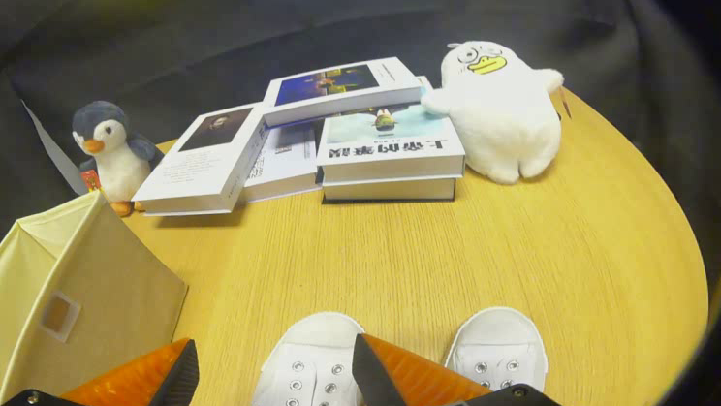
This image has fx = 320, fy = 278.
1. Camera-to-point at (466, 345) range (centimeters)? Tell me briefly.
Estimated at 20.6 centimetres.
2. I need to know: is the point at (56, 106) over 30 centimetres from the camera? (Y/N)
Y.
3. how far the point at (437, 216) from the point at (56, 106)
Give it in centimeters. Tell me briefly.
I get 108.2 centimetres.
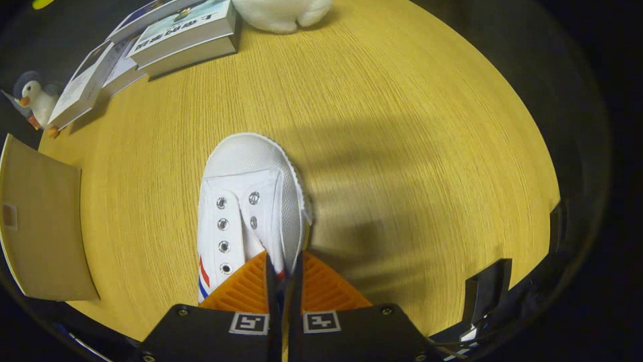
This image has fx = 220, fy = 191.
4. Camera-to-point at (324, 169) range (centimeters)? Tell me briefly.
Estimated at 19.8 centimetres.
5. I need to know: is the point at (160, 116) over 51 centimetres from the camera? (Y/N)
N.
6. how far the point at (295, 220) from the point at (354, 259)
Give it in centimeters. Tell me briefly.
I get 7.9 centimetres.
